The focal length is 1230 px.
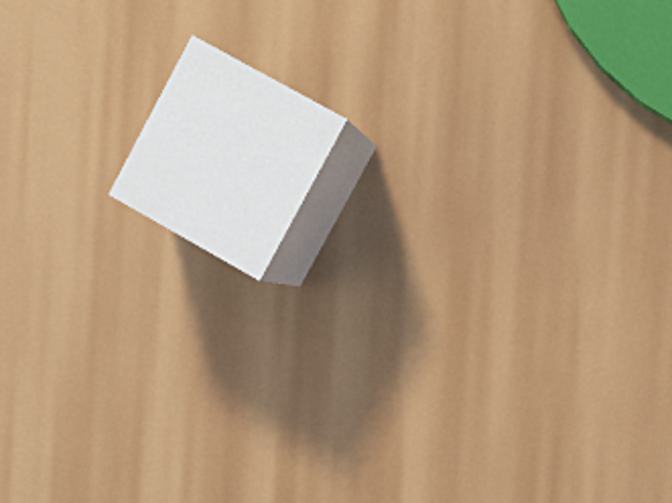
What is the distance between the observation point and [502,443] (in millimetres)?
198

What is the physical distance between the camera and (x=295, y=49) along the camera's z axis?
0.21 meters

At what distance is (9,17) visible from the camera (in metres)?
0.22

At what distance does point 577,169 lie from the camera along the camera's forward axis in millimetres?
198

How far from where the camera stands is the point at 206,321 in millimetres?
209

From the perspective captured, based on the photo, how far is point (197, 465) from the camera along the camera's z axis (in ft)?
0.68

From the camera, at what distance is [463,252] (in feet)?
0.66

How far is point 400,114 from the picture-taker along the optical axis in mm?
205

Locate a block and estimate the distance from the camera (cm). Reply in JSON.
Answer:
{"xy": [242, 165], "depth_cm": 18.2}
